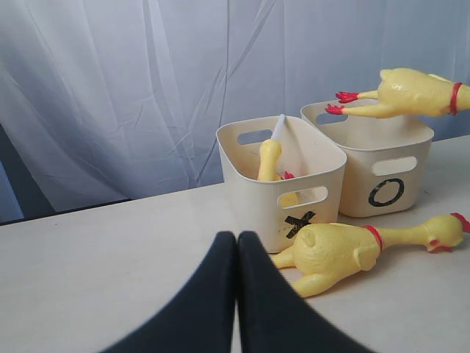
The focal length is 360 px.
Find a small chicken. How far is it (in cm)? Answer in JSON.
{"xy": [407, 91], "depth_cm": 56.7}
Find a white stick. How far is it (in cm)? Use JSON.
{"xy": [275, 136], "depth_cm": 70.4}
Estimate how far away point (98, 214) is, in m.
0.718
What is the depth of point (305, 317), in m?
0.071
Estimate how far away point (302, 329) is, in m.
0.066
